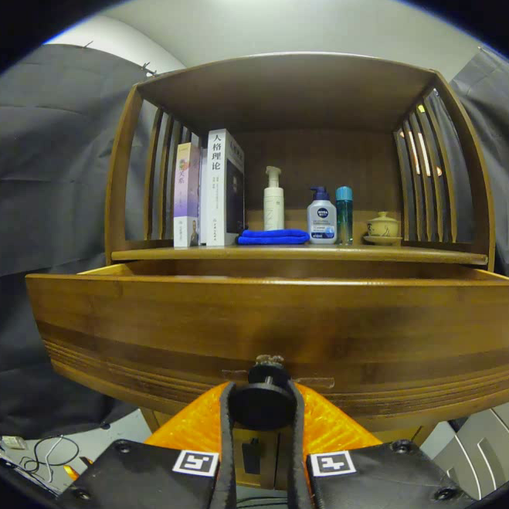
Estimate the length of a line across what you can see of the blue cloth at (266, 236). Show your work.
Real size ≈ 14.7 cm
Edge pixels: (239, 236), (308, 236)
Size in the image = 308 - 239 = 69 px
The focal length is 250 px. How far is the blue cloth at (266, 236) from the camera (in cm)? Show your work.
Distance = focal length · real size / size in the image = 250 · 14.7 / 69 = 53.3 cm
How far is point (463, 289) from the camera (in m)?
0.13
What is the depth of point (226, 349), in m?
0.16
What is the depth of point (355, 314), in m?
0.14
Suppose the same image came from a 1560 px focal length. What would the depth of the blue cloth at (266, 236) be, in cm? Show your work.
Distance = focal length · real size / size in the image = 1560 · 14.7 / 69 = 332.3 cm
